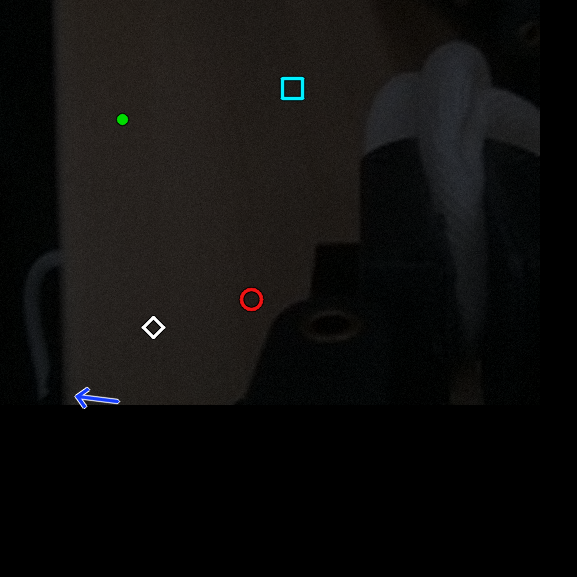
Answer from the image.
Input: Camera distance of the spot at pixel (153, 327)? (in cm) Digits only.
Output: 17
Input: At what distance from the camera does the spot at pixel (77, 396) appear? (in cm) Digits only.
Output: 16
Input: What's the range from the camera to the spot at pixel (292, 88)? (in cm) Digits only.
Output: 19
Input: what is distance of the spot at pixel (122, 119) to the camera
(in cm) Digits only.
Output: 19
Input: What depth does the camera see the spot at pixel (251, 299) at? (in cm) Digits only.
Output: 17
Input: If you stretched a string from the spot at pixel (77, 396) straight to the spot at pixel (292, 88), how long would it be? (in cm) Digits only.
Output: 9
